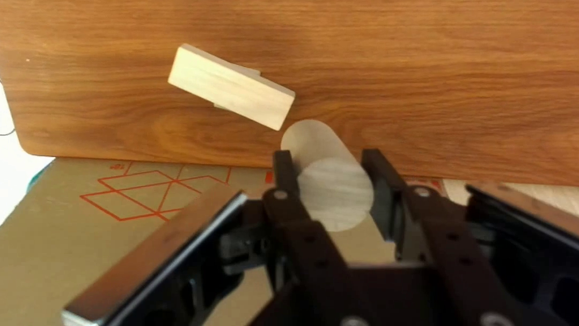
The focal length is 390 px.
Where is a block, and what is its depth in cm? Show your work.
Position in the image: (204, 75)
Edge pixels: (174, 61), (287, 112)
Size in the image = sqrt((287 - 174)^2 + (112 - 61)^2) = 124 px
Physical size ≈ 9.0 cm
Distance = focal length * physical size / size in the image = 390 * 9.0 / 124 = 28.3 cm
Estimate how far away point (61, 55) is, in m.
0.342
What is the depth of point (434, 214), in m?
0.114
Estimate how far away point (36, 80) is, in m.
0.356
